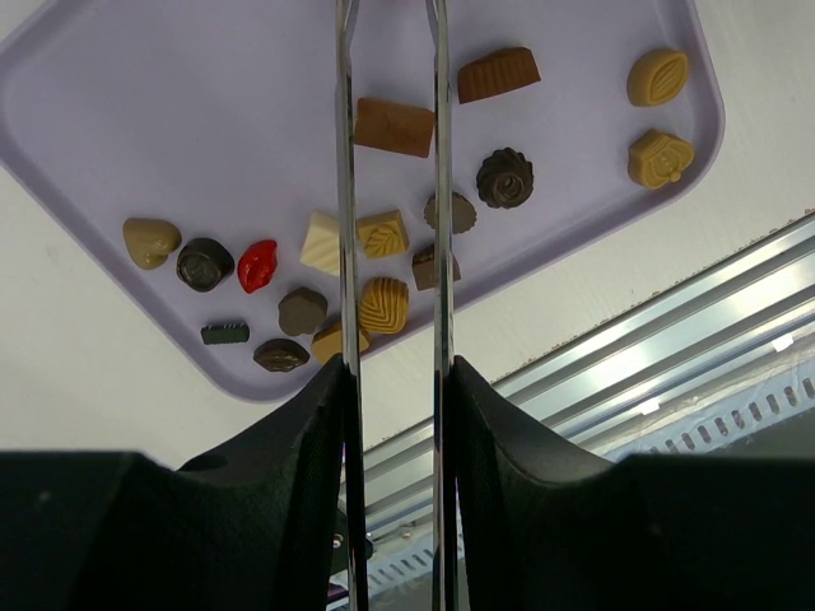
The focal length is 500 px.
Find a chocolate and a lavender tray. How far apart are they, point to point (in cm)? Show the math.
Chocolate: at (392, 127), depth ≈ 22.6 cm
Lavender tray: at (192, 103), depth ≈ 23.9 cm
Difference in the image plane ≈ 9.8 cm
Depth difference = 23.9 - 22.6 = 1.3 cm
Distance = √(difference in the image plane² + depth difference²) = √(9.8² + 1.3²) = 9.9 cm
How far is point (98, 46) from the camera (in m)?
0.23
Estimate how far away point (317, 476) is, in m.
0.09
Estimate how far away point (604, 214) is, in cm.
26.0
